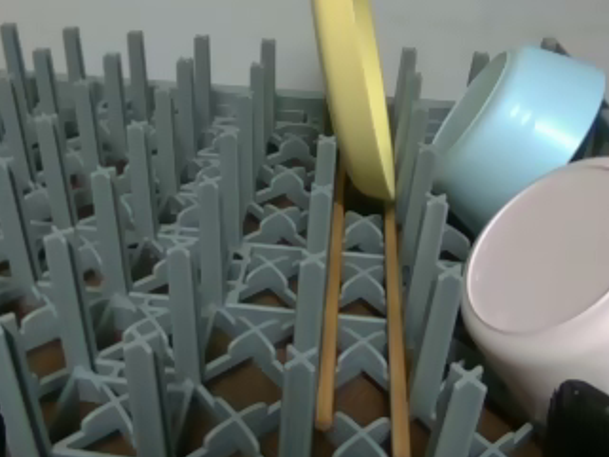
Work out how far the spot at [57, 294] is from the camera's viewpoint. 10.4 inches or so.
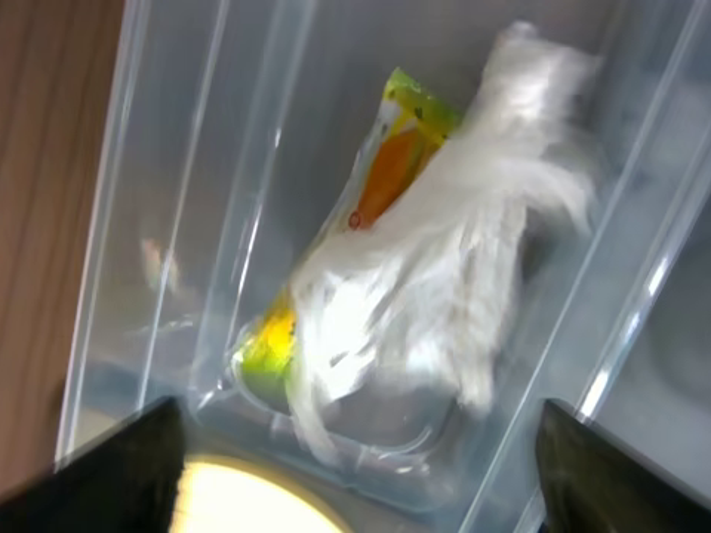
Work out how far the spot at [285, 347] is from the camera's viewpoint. 7.9 inches or so.
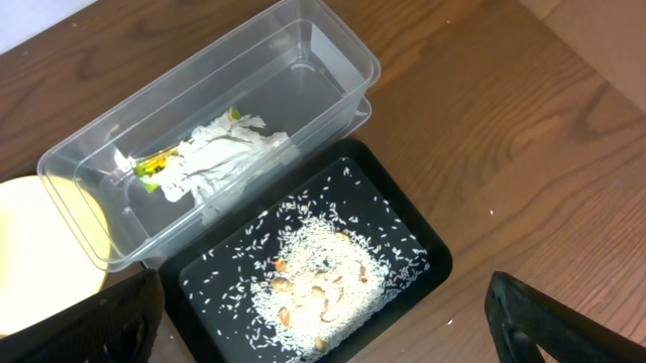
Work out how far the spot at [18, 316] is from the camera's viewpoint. 13.9 inches or so.
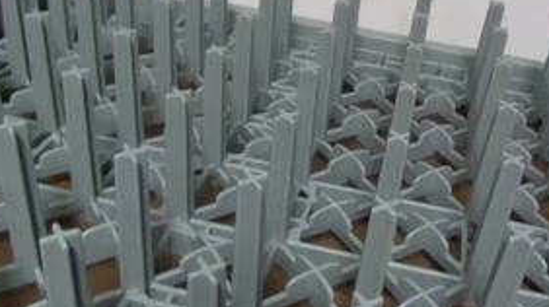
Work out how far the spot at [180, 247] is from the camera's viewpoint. 12.9 inches or so.
